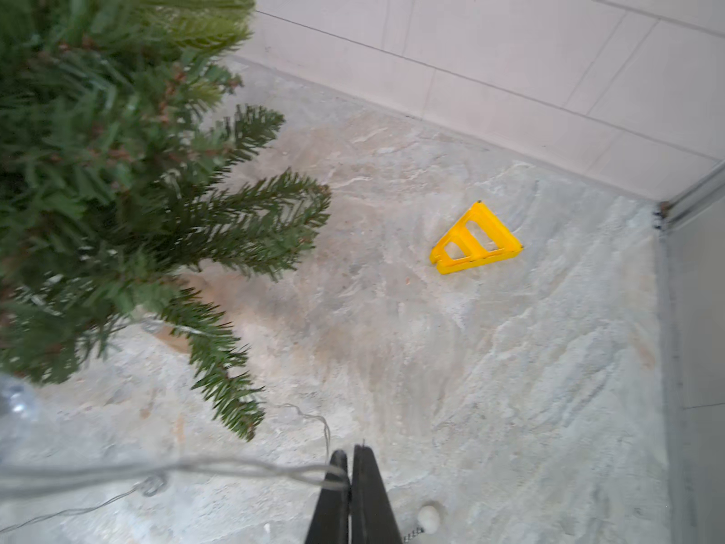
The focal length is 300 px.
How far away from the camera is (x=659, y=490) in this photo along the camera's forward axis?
13.23 inches

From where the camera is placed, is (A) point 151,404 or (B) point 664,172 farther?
(B) point 664,172

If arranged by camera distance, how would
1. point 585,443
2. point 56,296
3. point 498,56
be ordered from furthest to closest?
point 498,56
point 585,443
point 56,296

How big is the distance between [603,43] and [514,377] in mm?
444

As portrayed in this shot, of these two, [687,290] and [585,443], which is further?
[687,290]

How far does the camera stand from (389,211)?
472 mm

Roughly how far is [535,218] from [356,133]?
1.074 feet

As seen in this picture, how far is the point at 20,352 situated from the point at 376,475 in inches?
5.88

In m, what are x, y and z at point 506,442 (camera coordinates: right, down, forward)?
(0.159, 0.176, 0.334)

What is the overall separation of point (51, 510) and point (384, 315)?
376mm

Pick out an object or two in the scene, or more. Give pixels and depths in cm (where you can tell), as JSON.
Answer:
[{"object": "yellow plastic triangle", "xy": [476, 243], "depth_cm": 44.7}, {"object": "string lights", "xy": [211, 471]}]

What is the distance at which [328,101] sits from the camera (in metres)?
0.59

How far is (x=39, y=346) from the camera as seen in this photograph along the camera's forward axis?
4.74 inches

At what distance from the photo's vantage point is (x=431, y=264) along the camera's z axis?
434 millimetres

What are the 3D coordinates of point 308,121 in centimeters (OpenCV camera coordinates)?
(-9.9, -24.9, 55.5)

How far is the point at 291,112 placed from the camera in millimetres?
563

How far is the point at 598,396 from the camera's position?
1.218ft

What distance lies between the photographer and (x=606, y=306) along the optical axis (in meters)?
0.43
